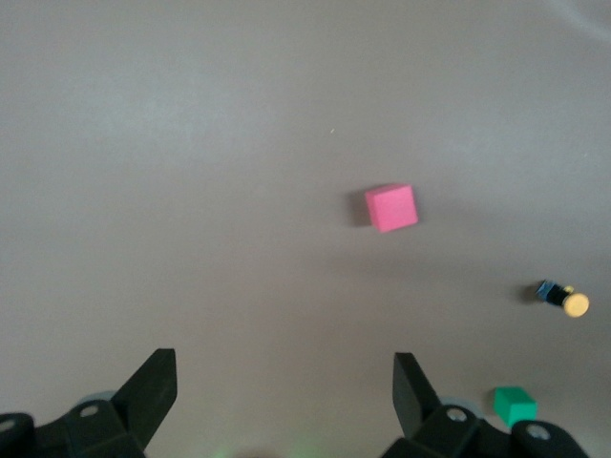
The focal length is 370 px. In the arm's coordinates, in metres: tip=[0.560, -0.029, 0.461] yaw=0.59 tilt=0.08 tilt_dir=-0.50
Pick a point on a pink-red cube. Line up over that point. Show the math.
Pink-red cube: at (391, 204)
Where the gripper would land: (291, 225)
Offset right in the image ≈ 0.154 m
Offset up in the image ≈ 0.035 m
Image right, in the arm's axes = (cos(yaw), sin(yaw)) = (cos(0.59), sin(0.59)) = (0.831, 0.556)
Image up, in the arm's axes = (-sin(yaw), cos(yaw)) = (-0.556, 0.831)
Move = offset right · image right + offset up · image up = 0.154 · (0.831, 0.556) + 0.035 · (-0.556, 0.831) = (0.109, 0.115) m
New position = tip + move = (0.560, -0.029) + (0.109, 0.115) = (0.669, 0.086) m
Distance to move = √(0.109² + 0.115²) = 0.158 m
Lined up already (within 0.02 m)? 0.158 ≥ 0.02, so no
